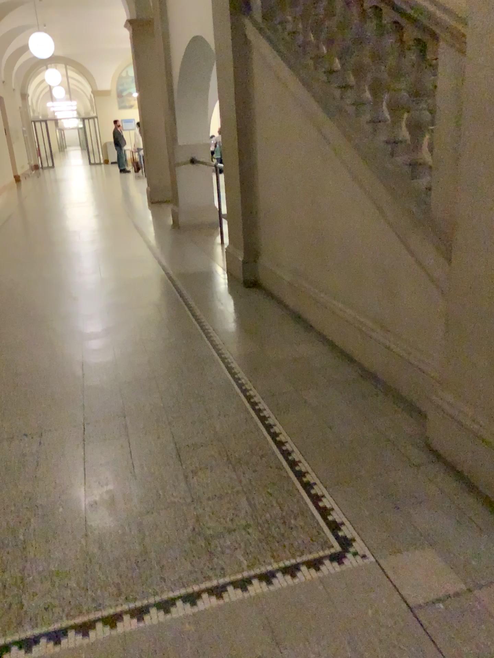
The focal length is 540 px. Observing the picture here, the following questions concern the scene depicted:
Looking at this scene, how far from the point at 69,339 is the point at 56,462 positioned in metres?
1.66

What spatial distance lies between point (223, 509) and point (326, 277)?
71.8 inches

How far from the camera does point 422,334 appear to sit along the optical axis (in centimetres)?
247

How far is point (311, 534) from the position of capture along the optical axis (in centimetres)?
191

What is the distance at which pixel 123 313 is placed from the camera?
4422mm

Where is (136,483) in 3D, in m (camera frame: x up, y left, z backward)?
(-0.67, 0.45, -2.24)

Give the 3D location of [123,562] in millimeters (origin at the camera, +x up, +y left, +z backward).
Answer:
(-810, 411, -1829)

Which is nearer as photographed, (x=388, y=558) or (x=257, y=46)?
(x=388, y=558)

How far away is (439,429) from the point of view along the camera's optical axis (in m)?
2.27

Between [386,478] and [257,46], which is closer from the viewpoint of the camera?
[386,478]

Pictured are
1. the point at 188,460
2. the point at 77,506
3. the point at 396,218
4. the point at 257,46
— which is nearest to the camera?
the point at 77,506

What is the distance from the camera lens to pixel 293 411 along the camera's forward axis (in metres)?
2.74

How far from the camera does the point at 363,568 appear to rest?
174cm

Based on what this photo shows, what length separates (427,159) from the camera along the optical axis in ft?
8.03

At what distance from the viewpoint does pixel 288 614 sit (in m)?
1.59

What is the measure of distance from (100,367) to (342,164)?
1.90m

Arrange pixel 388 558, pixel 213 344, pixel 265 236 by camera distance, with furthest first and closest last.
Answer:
pixel 265 236 → pixel 213 344 → pixel 388 558

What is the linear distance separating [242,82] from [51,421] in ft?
10.8

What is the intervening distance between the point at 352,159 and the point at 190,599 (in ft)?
7.30

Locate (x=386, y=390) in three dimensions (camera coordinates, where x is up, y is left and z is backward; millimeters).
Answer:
(-365, -741, -2881)

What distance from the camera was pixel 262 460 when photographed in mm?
2344

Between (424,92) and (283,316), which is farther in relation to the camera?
(283,316)

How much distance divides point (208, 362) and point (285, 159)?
157 cm
